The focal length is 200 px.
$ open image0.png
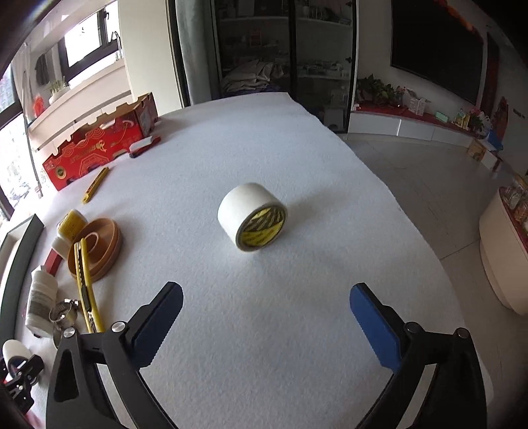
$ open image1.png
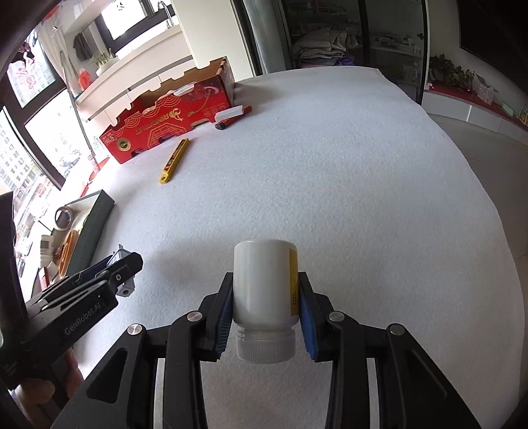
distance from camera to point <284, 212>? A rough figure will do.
About 19 centimetres.
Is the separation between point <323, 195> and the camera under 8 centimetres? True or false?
False.
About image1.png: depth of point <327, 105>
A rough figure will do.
About 29 centimetres.
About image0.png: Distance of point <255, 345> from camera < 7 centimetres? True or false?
False.
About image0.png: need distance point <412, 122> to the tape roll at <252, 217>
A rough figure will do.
About 203 centimetres.
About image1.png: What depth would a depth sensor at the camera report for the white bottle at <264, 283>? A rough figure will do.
About 9 centimetres.
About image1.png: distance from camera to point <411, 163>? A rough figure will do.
About 19 centimetres.
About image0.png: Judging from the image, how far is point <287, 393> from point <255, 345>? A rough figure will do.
About 4 centimetres.
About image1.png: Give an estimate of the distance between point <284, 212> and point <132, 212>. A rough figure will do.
About 22 centimetres.
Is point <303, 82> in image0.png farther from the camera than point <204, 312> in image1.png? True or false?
True.
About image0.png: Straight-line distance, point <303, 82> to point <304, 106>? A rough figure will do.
About 18 centimetres.
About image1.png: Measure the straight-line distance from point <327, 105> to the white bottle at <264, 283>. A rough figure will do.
About 32 centimetres.
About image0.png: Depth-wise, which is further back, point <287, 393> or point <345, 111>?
Point <345, 111>.
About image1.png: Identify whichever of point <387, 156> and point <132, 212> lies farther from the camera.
Point <132, 212>.
